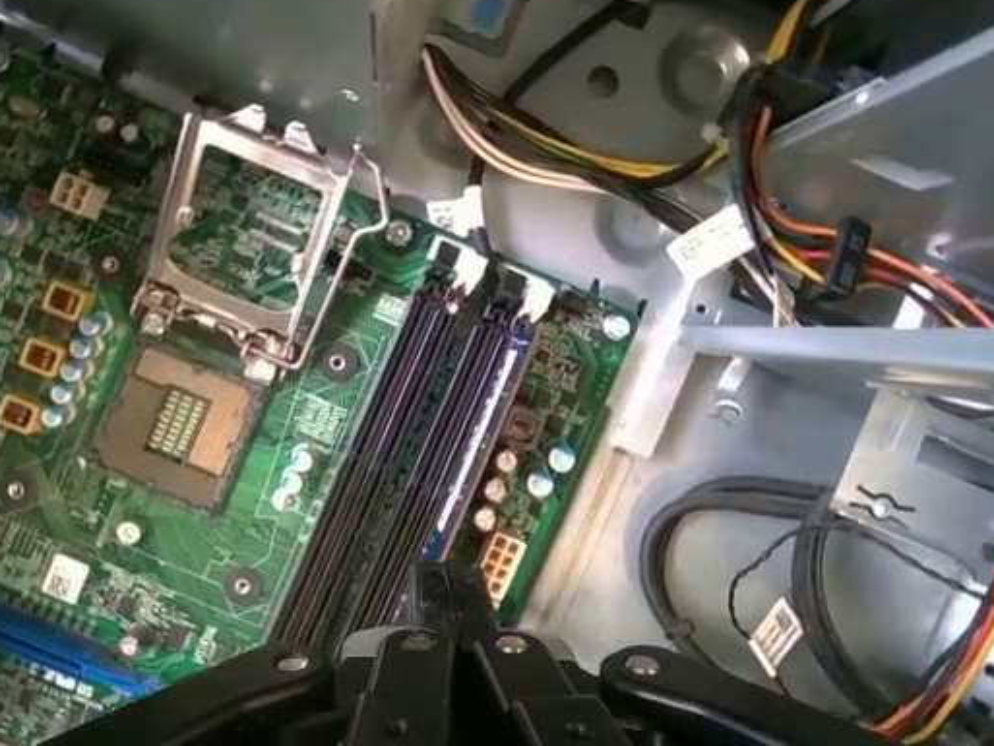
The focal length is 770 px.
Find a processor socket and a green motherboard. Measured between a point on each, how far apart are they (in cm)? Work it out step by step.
Processor socket: pixel (190, 431), depth ≈ 23.2 cm
Green motherboard: pixel (8, 307), depth ≈ 22.9 cm
Difference across the image ≈ 6.6 cm
Depth difference = 23.2 - 22.9 = 0.3 cm
Straight-line distance = √(difference across the image² + depth difference²) = √(6.6² + 0.3²) = 6.6 cm
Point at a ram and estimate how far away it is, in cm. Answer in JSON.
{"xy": [475, 423], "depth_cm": 22.8}
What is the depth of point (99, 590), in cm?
23.4
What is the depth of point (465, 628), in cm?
12.7
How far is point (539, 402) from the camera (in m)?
0.234
